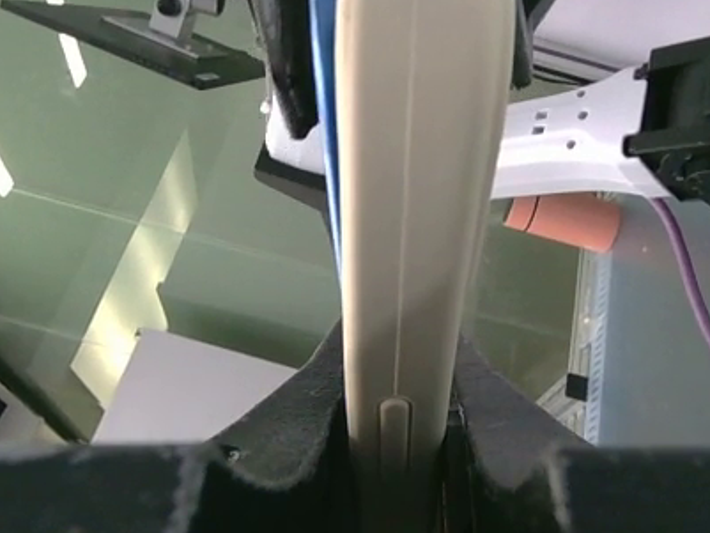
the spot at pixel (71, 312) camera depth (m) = 2.36
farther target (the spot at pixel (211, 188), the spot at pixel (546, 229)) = spot at pixel (211, 188)
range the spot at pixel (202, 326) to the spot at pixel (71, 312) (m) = 0.48
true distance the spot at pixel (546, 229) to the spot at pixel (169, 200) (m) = 1.08
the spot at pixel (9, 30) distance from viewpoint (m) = 1.29
